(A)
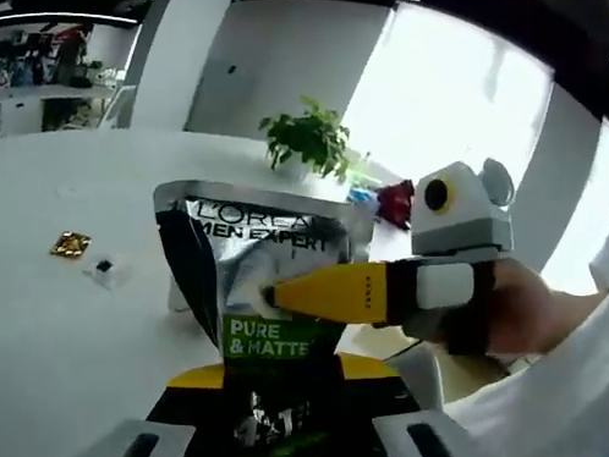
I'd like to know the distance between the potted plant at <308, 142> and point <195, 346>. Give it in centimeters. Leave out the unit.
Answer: 85.7
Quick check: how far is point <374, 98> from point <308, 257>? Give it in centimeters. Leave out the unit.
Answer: 265.5
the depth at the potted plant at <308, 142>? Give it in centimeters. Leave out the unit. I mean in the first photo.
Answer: 97.1
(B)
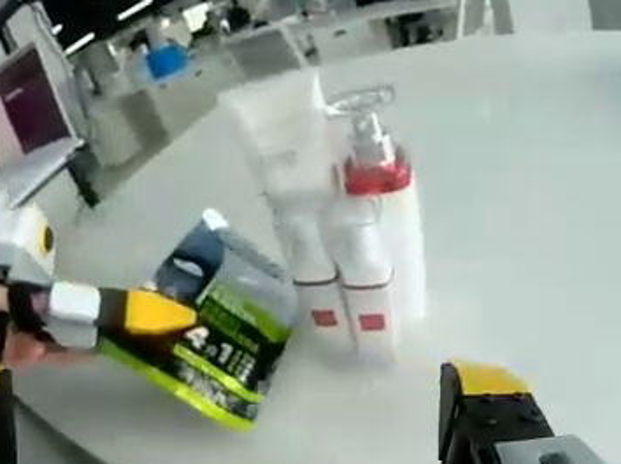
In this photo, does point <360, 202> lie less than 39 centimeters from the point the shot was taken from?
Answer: yes
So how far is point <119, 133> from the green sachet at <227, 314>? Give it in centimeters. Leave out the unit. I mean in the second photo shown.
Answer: 369.1
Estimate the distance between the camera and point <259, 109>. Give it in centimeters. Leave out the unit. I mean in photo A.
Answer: 284.9
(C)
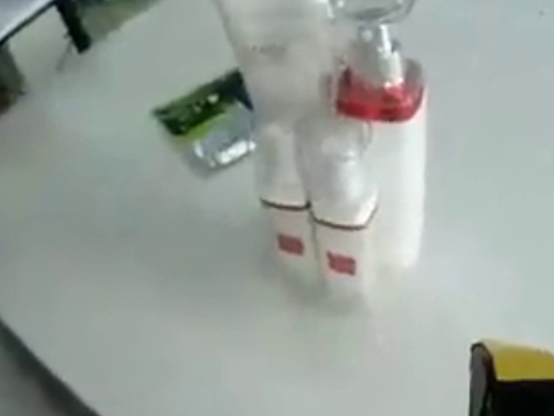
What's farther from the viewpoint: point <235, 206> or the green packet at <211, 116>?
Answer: green packet at <211, 116>
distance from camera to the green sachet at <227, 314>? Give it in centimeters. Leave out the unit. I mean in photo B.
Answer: 26.1
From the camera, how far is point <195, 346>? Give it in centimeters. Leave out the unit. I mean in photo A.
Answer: 28.2
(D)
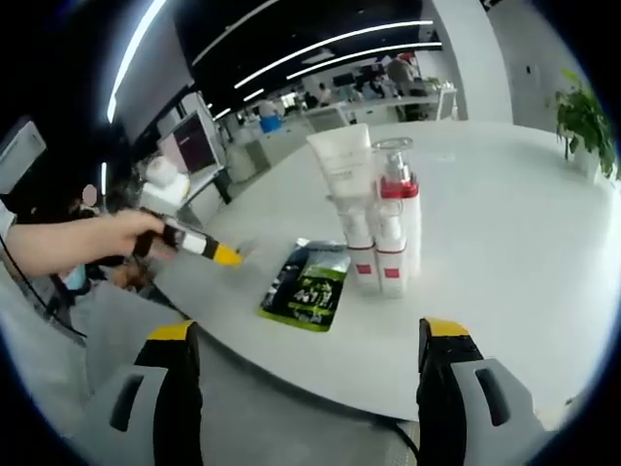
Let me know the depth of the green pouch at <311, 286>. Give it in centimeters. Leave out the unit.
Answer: 28.2
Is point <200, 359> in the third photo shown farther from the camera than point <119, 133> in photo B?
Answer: no
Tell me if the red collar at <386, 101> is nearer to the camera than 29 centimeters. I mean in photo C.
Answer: yes
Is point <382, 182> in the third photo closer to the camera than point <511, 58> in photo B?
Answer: yes
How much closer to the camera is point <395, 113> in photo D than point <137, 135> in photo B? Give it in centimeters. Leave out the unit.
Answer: 117.8
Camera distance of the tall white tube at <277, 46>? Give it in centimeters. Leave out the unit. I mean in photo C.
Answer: 19.6
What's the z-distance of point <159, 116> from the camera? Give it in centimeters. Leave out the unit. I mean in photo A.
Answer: 239.6
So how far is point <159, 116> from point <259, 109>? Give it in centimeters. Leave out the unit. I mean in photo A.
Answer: 118.6
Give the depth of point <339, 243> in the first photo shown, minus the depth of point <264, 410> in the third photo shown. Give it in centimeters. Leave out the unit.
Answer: -11.8
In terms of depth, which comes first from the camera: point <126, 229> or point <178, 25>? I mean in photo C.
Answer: point <126, 229>
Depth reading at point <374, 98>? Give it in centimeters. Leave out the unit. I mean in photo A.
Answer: 229.6
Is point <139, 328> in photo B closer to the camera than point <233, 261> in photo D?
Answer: yes
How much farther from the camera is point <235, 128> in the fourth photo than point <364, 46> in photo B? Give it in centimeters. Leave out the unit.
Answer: 179.5
